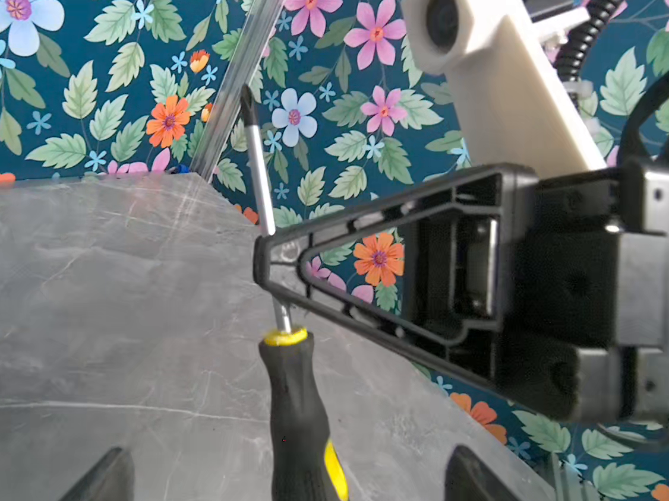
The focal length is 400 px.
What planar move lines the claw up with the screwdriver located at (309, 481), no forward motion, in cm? right 0.6 centimetres, down 3.9 centimetres
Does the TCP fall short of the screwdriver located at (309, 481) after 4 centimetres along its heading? no
